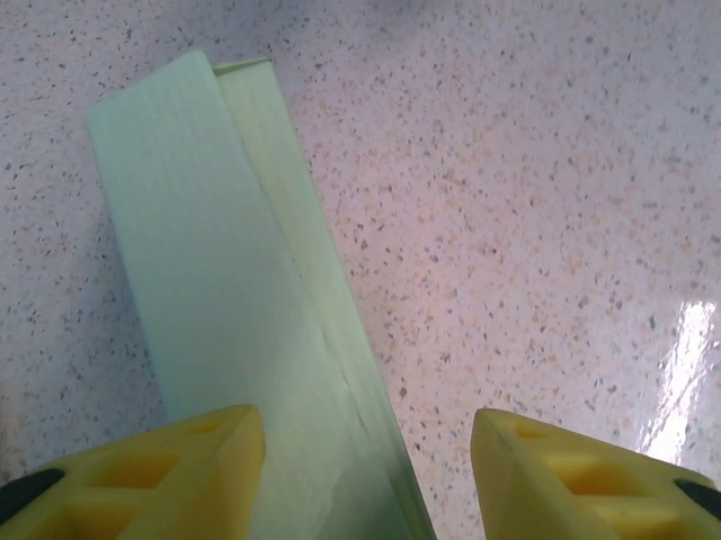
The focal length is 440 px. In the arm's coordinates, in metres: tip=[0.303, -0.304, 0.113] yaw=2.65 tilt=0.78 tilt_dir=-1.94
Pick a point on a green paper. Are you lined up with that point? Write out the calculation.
Green paper: at (251, 321)
Going straight down, the gripper lands at: (366, 430)
Gap right in the image ≈ -0.025 m
Gap up in the image ≈ 0.023 m
Image right, in the arm's axes = (cos(yaw), sin(yaw)) = (cos(2.65), sin(2.65)) = (-0.882, 0.472)
Image up, in the arm's axes = (-sin(yaw), cos(yaw)) = (-0.472, -0.882)
Move = gap right × image right + gap up × image up = -0.025 × (-0.882, 0.472) + 0.023 × (-0.472, -0.882) = (0.011, -0.032) m
New position = tip + move = (0.303, -0.304) + (0.011, -0.032) = (0.314, -0.336) m
Length of the move = √(0.011² + (-0.032)²) = 0.034 m
Lined up (within 0.02 m)? 0.034 ≥ 0.02, so no
